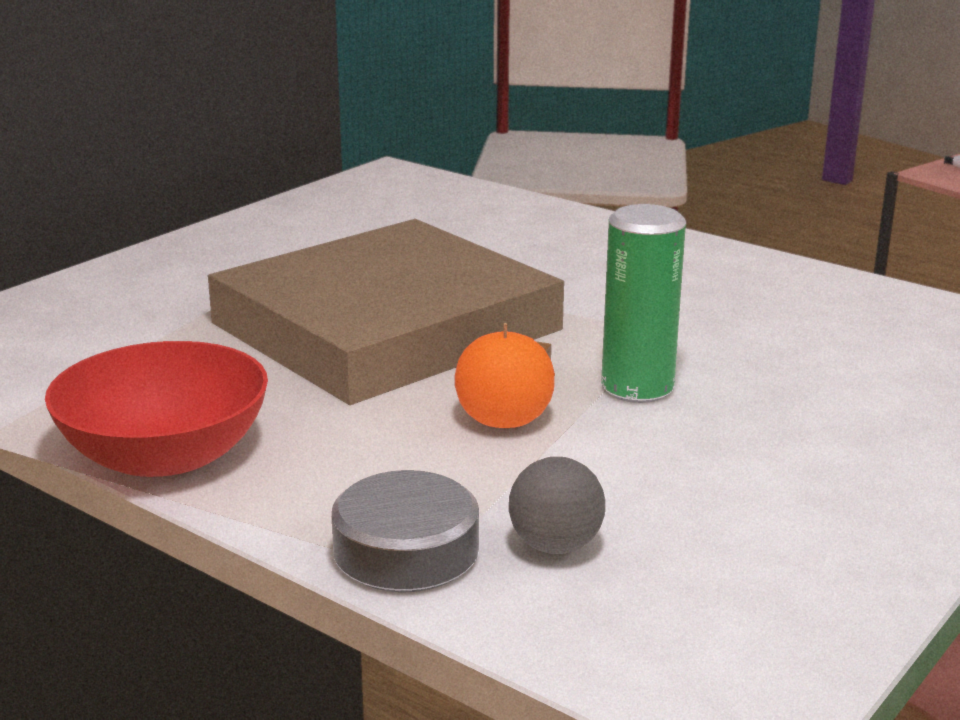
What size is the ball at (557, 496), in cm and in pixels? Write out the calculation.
Actual size ≈ 5.5 cm
Edges: (557, 456), (557, 553)
Size in the image = 553 - 456 = 97 px
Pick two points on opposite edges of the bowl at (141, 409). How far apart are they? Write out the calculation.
Actual size ≈ 13.5 cm
Edges: (47, 409), (259, 409)
Size in the image = 259 - 47 = 212 px
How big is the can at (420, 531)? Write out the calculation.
Actual size ≈ 8.2 cm
Edges: (332, 531), (478, 531)
Size in the image = 478 - 332 = 146 px
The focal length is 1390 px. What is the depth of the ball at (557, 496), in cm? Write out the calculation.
Distance = focal length × actual size / size in the image = 1390 × 5.5 / 97 = 78.8 cm
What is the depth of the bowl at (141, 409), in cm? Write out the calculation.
Distance = focal length × actual size / size in the image = 1390 × 13.5 / 212 = 88.5 cm
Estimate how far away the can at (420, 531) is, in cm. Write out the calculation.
Distance = focal length × actual size / size in the image = 1390 × 8.2 / 146 = 78.1 cm
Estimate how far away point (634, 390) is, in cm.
98.8
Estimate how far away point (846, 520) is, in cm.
85.4
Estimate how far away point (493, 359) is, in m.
0.93
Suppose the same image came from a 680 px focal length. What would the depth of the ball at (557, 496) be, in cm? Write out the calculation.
Distance = focal length × actual size / size in the image = 680 × 5.5 / 97 = 38.6 cm
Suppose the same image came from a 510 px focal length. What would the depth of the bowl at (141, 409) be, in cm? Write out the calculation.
Distance = focal length × actual size / size in the image = 510 × 13.5 / 212 = 32.5 cm
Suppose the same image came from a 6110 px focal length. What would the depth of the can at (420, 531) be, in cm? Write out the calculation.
Distance = focal length × actual size / size in the image = 6110 × 8.2 / 146 = 343.2 cm
